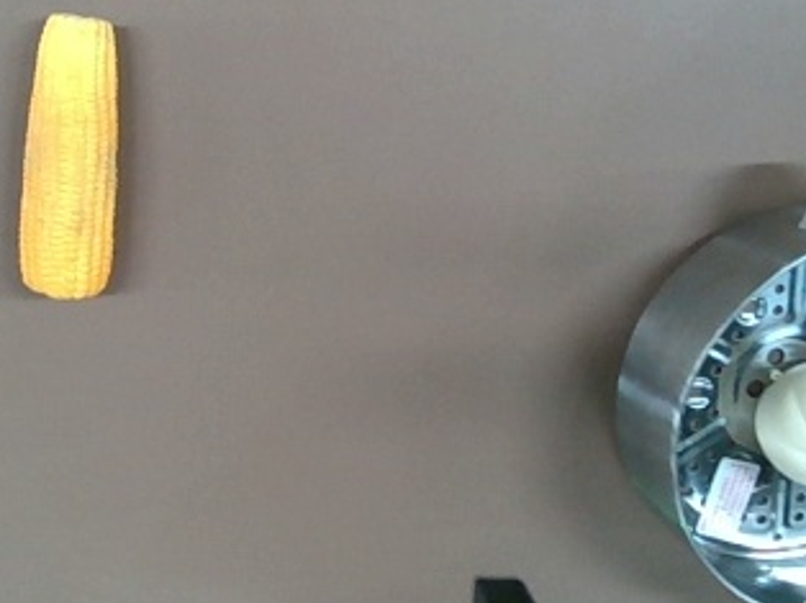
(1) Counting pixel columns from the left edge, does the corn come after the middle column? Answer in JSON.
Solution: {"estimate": "no"}
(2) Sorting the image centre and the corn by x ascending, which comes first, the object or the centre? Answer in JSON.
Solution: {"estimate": "the object"}
